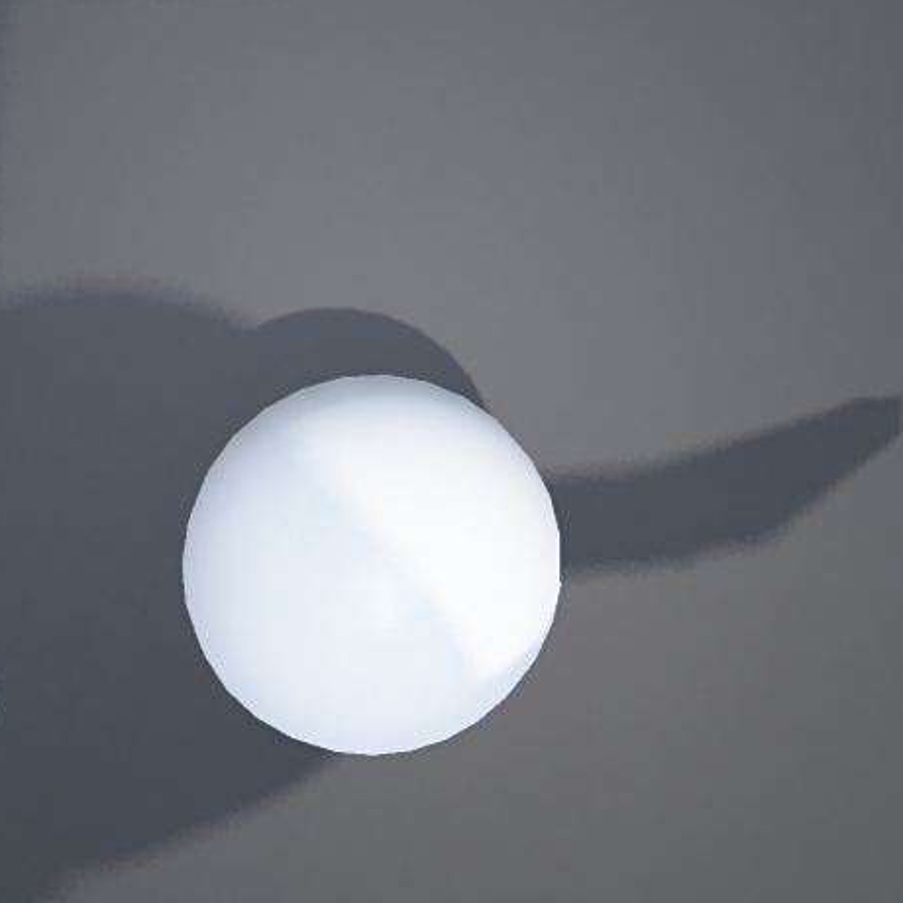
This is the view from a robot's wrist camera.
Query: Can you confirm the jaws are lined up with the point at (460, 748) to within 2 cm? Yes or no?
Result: No
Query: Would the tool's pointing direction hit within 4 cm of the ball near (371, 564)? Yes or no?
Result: Yes
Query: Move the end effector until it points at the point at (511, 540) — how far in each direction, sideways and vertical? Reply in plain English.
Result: That's 0.8 cm left and 0.7 cm up.
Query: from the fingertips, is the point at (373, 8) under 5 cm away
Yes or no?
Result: No
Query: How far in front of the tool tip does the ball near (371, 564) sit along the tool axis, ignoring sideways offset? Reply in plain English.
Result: About 0.5 cm along the axis.
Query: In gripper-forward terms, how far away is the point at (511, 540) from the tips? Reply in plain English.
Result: Close to 1.1 cm.
